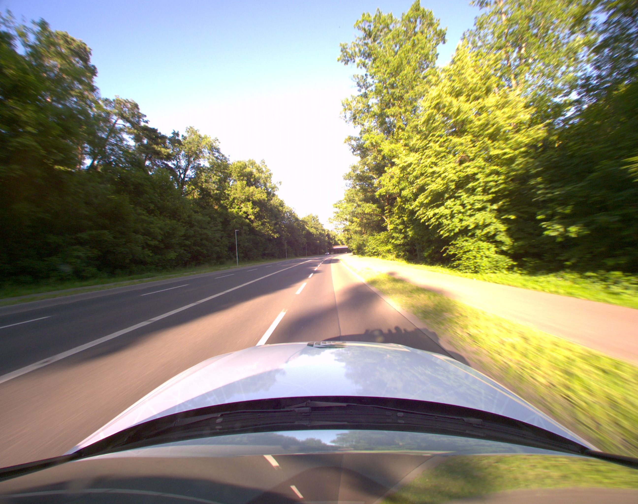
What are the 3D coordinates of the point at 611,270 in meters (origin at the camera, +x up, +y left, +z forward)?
(-0.64, -9.41, 7.81)

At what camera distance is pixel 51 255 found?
15704 millimetres

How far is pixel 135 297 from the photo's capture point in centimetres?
889

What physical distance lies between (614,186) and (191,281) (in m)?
18.6

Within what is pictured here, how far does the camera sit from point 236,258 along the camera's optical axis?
39.7 metres

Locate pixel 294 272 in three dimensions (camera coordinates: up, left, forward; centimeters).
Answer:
(-173, 235, 1914)

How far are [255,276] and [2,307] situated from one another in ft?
33.7

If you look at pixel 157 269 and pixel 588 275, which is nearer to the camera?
pixel 588 275

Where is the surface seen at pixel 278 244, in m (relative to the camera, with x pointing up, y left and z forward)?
(1.94, 13.63, 72.36)

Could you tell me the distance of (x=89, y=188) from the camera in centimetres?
1485

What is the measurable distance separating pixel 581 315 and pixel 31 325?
12162mm

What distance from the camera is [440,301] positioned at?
6787 millimetres

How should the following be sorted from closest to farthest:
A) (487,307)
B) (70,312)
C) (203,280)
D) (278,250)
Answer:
1. (487,307)
2. (70,312)
3. (203,280)
4. (278,250)

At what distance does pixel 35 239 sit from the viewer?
14.8m

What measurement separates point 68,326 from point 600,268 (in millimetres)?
15120

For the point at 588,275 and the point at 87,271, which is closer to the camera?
the point at 588,275

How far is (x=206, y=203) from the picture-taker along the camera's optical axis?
4229cm

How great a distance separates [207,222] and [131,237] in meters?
19.8

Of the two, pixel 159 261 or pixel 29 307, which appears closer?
pixel 29 307

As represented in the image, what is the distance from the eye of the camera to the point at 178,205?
26437 mm

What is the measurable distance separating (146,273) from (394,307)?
2254 cm

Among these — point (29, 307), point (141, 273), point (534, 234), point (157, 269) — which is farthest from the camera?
point (157, 269)

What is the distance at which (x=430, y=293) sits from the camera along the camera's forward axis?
7.62 m
